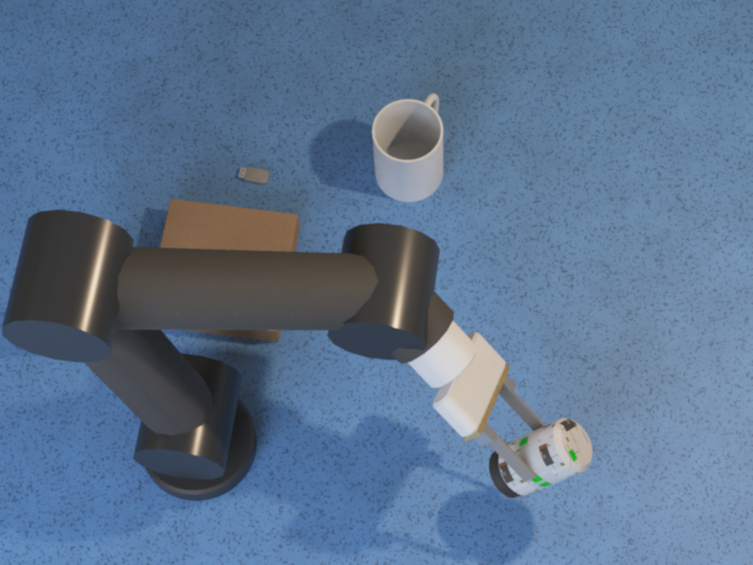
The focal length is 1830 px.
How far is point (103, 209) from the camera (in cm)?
235.6
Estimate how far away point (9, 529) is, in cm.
219.2
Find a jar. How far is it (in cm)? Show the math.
Position in the image: (545, 457)
Endpoints: (492, 480), (588, 438)
Size in pixels = √((588 − 492)² + (480 − 438)²) = 105 px
True size ≈ 12.2 cm
Depth = focal length × true size ÷ size in pixels = 1830 × 12.2 ÷ 105 = 212.6 cm
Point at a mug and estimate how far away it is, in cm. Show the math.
Position in the image: (408, 141)
Endpoints: (405, 99), (413, 201)
Size in pixels = √((413 − 405)² + (201 − 99)²) = 102 px
True size ≈ 13.5 cm
Depth = focal length × true size ÷ size in pixels = 1830 × 13.5 ÷ 102 = 242.2 cm
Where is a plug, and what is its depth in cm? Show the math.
Position in the image: (254, 175)
Endpoints: (239, 172), (268, 178)
Size in pixels = √((268 − 239)² + (178 − 172)²) = 30 px
True size ≈ 4.0 cm
Depth = focal length × true size ÷ size in pixels = 1830 × 4.0 ÷ 30 = 244.0 cm
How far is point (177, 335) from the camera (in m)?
2.283
